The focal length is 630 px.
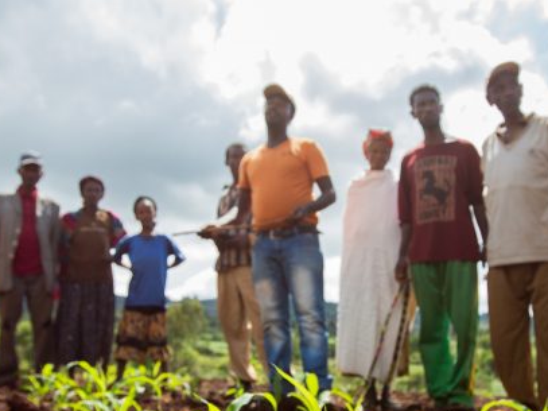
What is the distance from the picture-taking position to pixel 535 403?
3.52 meters

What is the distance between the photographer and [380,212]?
460 cm

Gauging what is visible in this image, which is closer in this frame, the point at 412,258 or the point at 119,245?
the point at 412,258

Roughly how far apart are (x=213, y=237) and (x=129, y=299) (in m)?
1.30

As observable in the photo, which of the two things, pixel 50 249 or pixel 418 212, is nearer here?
pixel 418 212

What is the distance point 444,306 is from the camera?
392cm

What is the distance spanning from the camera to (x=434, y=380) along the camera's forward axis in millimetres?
3849

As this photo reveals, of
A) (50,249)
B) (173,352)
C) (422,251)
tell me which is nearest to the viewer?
(422,251)

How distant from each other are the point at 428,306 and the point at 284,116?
1.78 meters

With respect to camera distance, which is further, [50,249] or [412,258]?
[50,249]

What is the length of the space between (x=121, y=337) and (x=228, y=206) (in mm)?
1671

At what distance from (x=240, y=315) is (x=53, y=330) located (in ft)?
6.57

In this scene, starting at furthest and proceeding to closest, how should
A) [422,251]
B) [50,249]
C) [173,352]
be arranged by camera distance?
[173,352] > [50,249] > [422,251]

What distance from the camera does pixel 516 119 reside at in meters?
3.91

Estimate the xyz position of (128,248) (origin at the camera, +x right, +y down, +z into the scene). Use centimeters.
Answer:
(-144, 47, 651)

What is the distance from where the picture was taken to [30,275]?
20.4 ft

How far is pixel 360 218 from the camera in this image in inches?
183

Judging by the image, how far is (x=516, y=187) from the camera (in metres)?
3.66

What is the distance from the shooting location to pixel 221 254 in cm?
577

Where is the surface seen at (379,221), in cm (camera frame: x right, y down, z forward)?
(79, 13, 458)

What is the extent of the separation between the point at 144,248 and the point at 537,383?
421 cm

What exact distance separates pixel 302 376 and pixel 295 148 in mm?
1597

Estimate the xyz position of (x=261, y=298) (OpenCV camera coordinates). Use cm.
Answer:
(-7, 66, 436)
